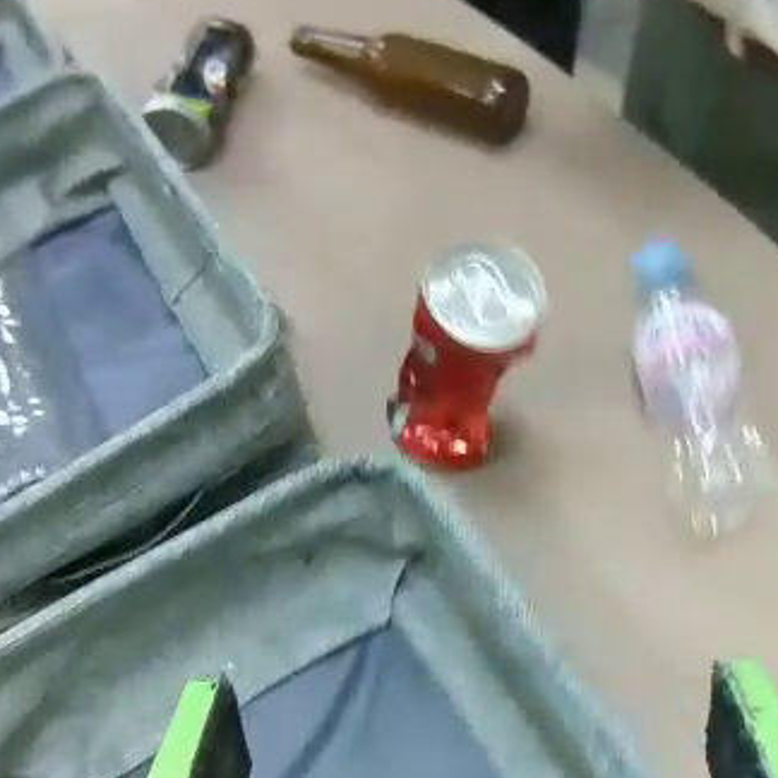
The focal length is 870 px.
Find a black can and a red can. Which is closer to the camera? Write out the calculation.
Black can: at (190, 109), depth ≈ 54.4 cm
Red can: at (479, 313), depth ≈ 34.5 cm
Comparison: 34.5 < 54.4
Closer to the camera: red can
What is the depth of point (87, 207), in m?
0.53
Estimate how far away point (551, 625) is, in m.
0.40
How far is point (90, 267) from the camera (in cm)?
51.1
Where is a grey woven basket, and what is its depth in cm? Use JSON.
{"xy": [61, 145], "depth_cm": 50.5}
